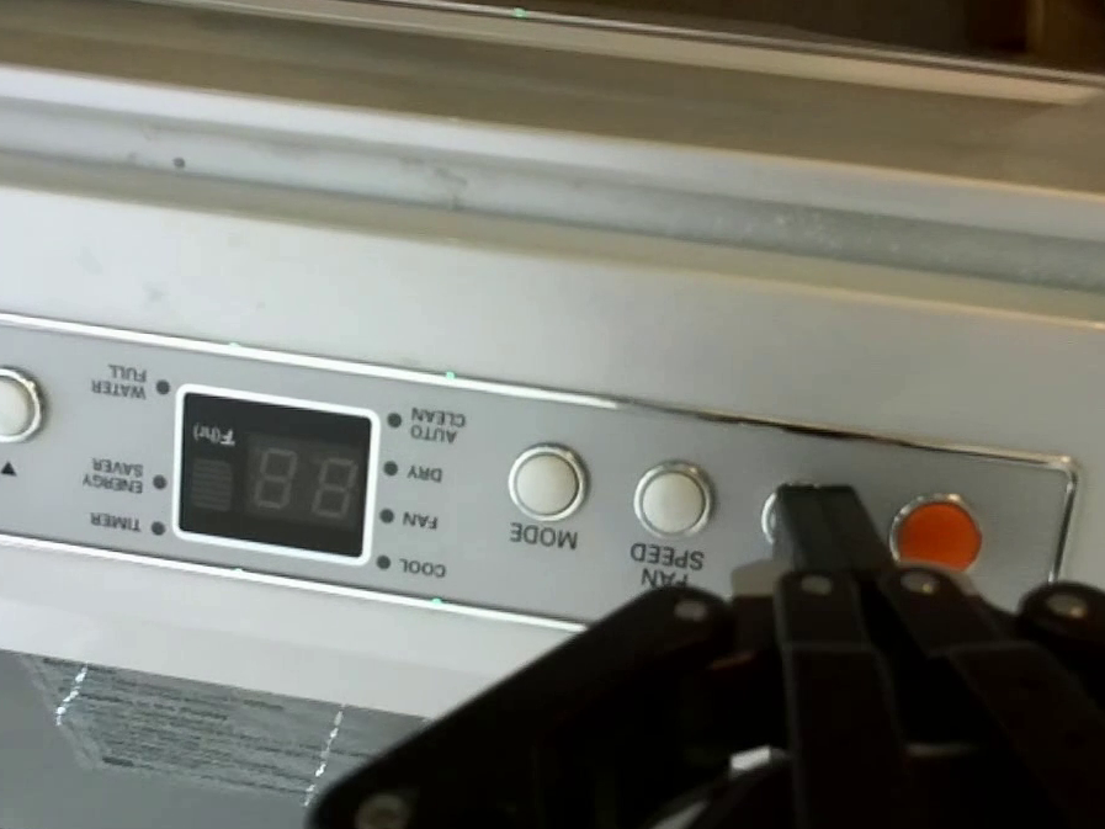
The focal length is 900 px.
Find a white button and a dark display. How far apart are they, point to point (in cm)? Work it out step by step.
White button: at (5, 394), depth: about 18.8 cm
Dark display: at (274, 483), depth: about 18.7 cm
Offset in the image plane: about 5.9 cm
Depth offset = 18.8 - 18.7 = 0.1 cm
Distance = sqrt(offset in the image plane^2 + depth offset^2) = sqrt(5.9^2 + 0.1^2) = 5.9 cm
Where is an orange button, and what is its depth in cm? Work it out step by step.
Pixel: (935, 536)
Opposite edges: (893, 525), (980, 540)
Span in the image = sqrt((980 - 893)^2 + (540 - 525)^2) = 88 px
Actual span: about 1.7 cm
Distance = focal length * actual span / span in the image = 900 * 1.7 / 88 = 17.4 cm
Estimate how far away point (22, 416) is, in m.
0.189
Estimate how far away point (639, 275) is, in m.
0.176
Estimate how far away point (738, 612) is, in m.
0.129
